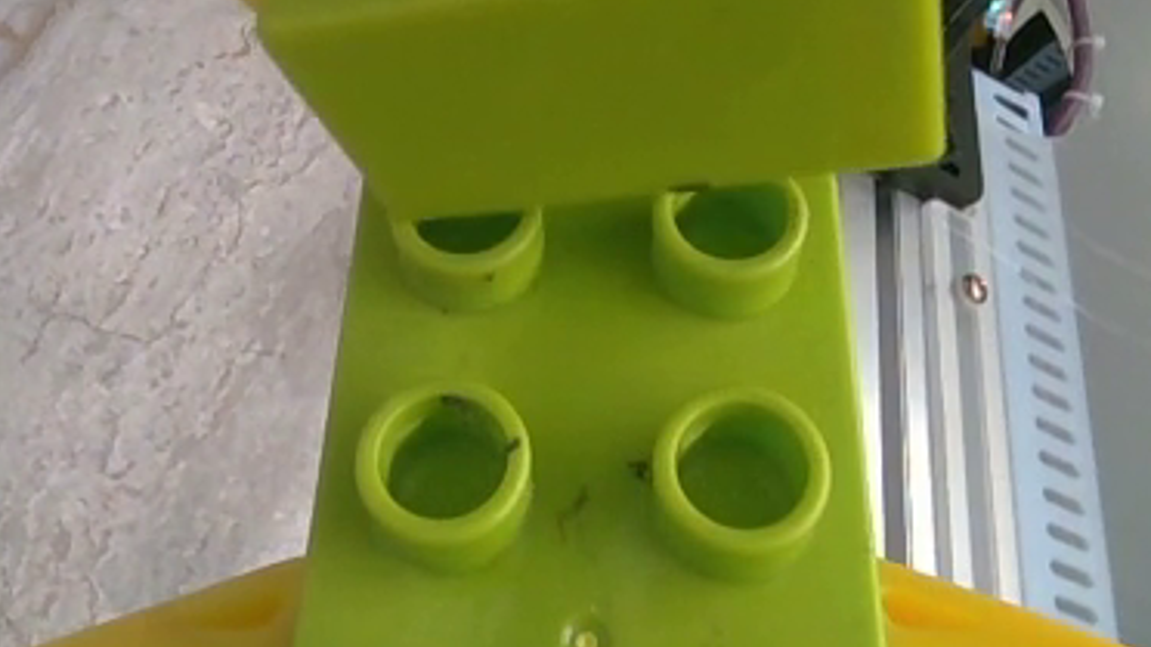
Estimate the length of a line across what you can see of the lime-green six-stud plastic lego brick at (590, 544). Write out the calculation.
True size ≈ 3.0 cm
Edges: (310, 544), (870, 544)
Size in the image = 870 - 310 = 560 px
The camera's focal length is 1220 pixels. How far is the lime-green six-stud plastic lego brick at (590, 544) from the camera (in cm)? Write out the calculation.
Depth = focal length × true size / size in the image = 1220 × 3.0 / 560 = 6.5 cm
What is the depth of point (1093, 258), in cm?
43.4
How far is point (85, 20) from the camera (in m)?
0.262
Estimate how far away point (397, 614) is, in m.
0.064
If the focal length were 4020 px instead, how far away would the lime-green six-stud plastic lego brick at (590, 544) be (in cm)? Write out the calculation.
Depth = focal length × true size / size in the image = 4020 × 3.0 / 560 = 21.5 cm
